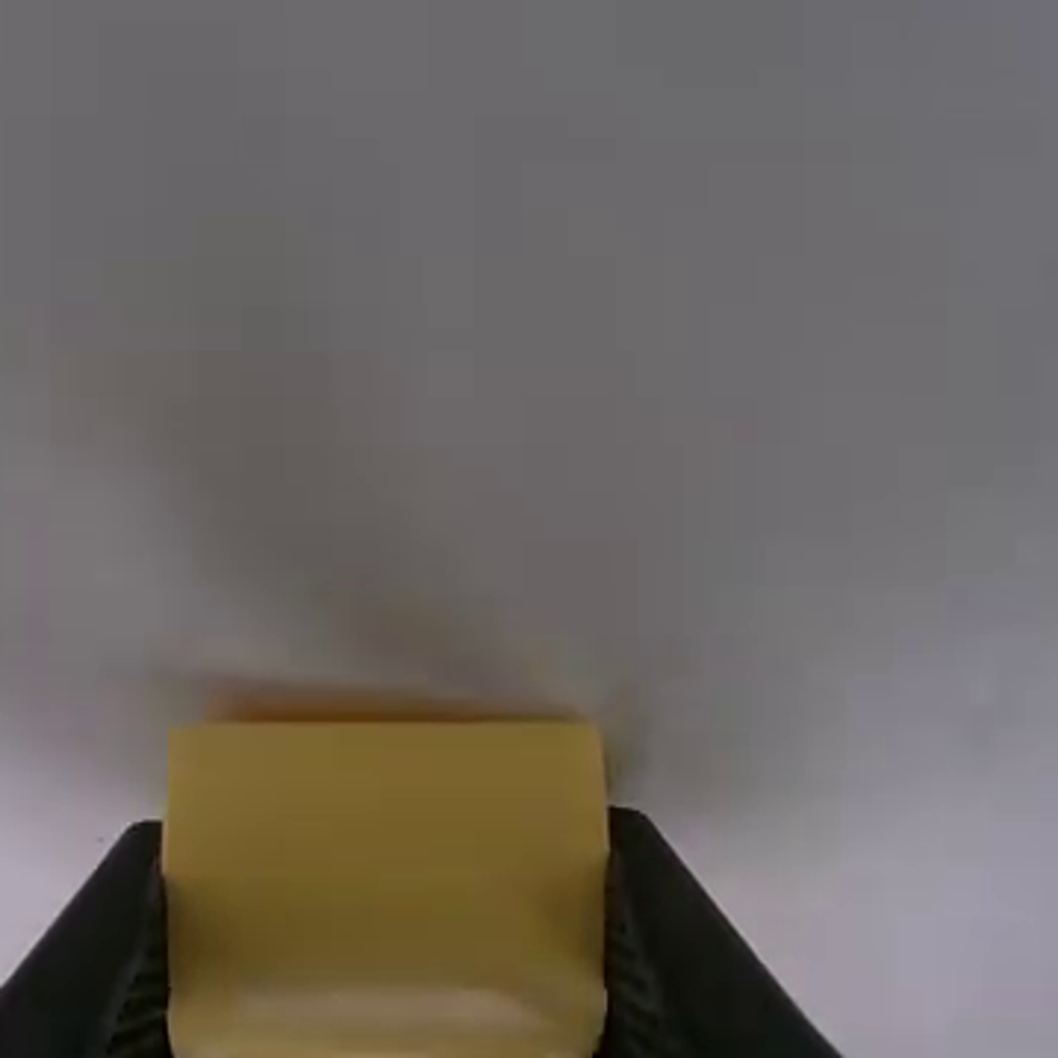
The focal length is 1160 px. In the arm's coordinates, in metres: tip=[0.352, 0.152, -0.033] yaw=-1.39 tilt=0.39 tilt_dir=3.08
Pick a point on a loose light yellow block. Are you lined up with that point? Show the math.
Loose light yellow block: at (387, 891)
Where the gripper would land: (392, 882)
Offset right in the image: about 0.000 m
Offset up in the image: about 0.012 m
Image right, in the arm's axes = (cos(yaw), sin(yaw)) = (cos(-1.39), sin(-1.39)) = (0.180, -0.984)
Image up, in the arm's axes = (-sin(yaw), cos(yaw)) = (0.984, 0.180)
Move = offset right * image right + offset up * image up = 0.000 * (0.180, -0.984) + 0.012 * (0.984, 0.180) = (0.012, 0.002) m
New position = tip + move = (0.352, 0.152) + (0.012, 0.002) = (0.364, 0.154) m
Length of the move = sqrt(0.012^2 + 0.002^2) = 0.012 m
Lined up (within 0.02 m)? 0.012 < 0.02, so yes
